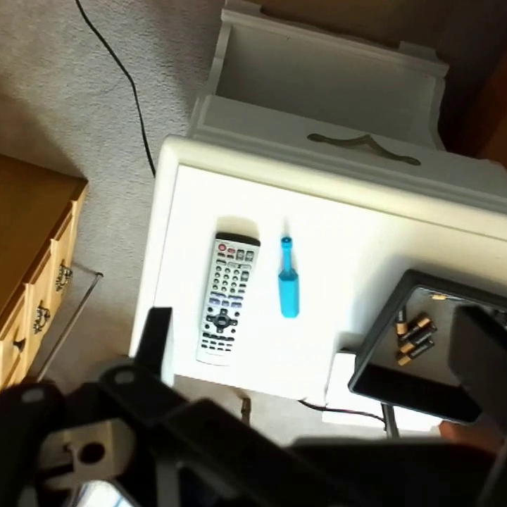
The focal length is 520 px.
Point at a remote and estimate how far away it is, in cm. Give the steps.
Position in the image: (236, 248)
Edge pixels: (204, 295), (243, 303)
Span in pixels = √((243 − 204)² + (303 − 295)²) = 40 px
True span ≈ 4.6 cm
Distance from the camera = focal length × true span ÷ span in pixels = 520 × 4.6 ÷ 40 = 59.8 cm
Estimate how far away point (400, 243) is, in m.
0.554
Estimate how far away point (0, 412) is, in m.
0.102
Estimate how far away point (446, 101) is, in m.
1.074
